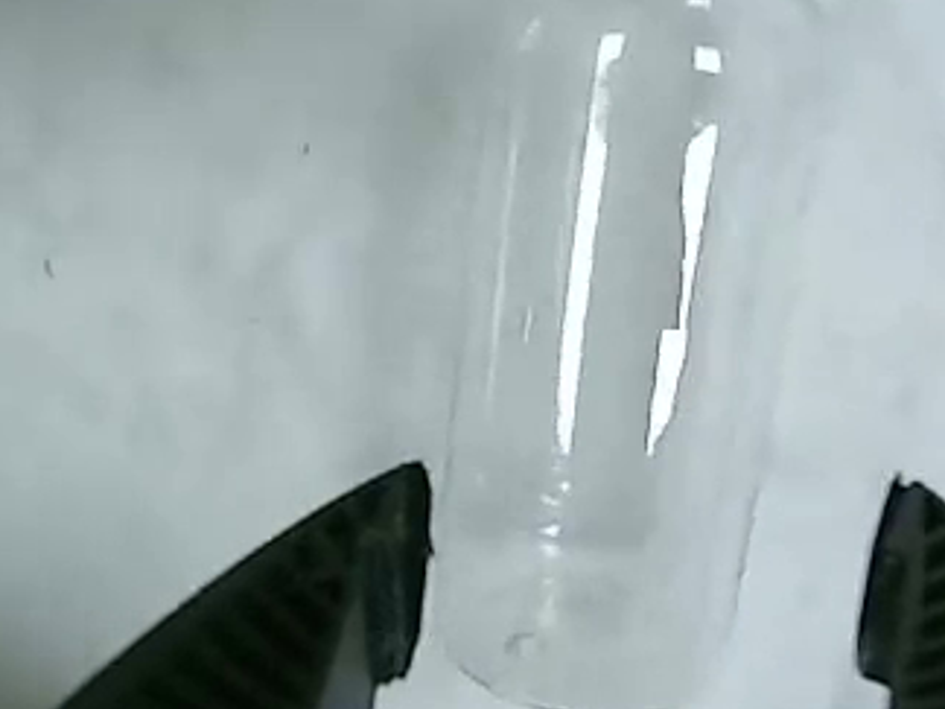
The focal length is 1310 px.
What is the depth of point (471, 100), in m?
0.18
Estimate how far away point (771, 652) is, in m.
0.21
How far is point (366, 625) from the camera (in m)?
0.12
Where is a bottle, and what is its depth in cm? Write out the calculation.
Position in the image: (643, 170)
Edges: (473, 230), (788, 270)
Apparent size = √((788 − 473)² + (270 − 230)²) = 318 px
Real size ≈ 4.5 cm
Distance = focal length × real size / apparent size = 1310 × 4.5 / 318 = 18.5 cm
